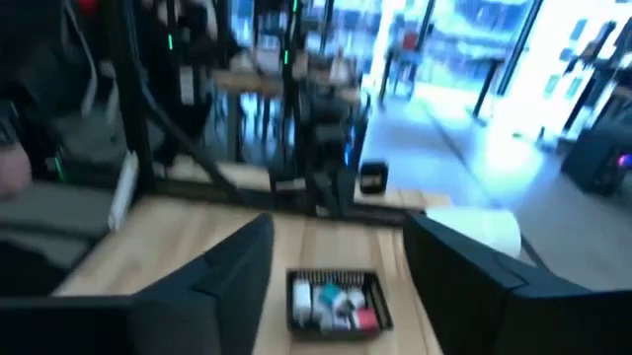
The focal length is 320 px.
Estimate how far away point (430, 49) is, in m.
3.918
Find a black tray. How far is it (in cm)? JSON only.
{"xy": [360, 279], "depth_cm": 54.9}
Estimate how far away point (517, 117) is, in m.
3.896
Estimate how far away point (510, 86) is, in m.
4.035
